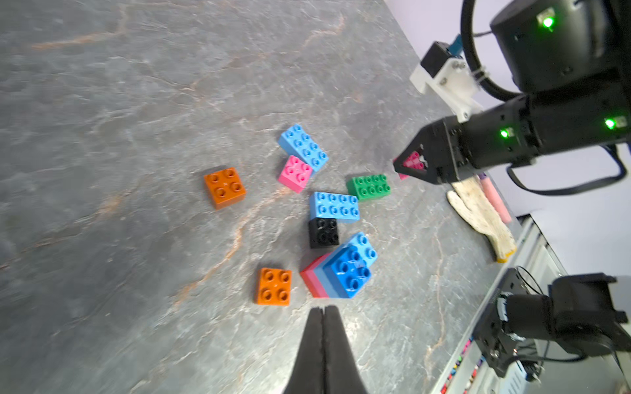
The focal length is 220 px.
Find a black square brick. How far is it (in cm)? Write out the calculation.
Location: (322, 232)
Edges: (309, 233), (337, 231)
Size in the image = sqrt((337 - 309)^2 + (233 - 231)^2) = 28 px
Actual size ≈ 3.6 cm
Depth = focal length * actual size / size in the image = 220 * 3.6 / 28 = 28.3 cm
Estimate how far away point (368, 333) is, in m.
0.270
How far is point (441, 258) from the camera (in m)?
0.371
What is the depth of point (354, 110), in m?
0.401
